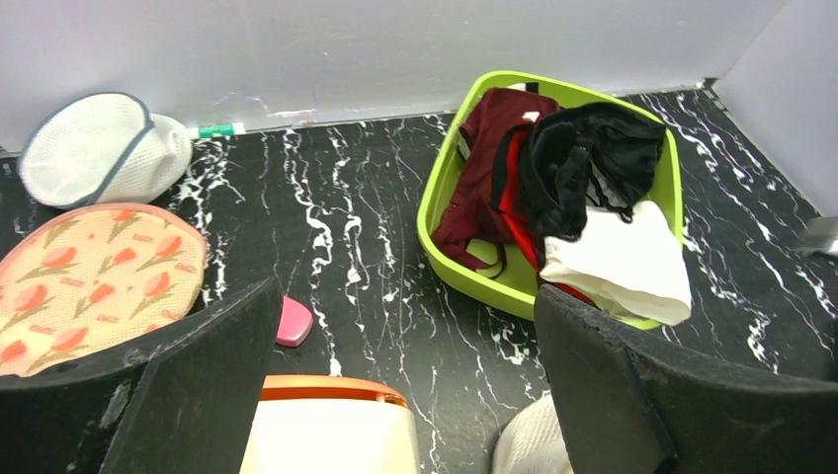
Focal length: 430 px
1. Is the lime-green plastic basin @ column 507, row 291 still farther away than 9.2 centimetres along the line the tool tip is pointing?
yes
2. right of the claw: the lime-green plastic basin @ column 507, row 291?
yes
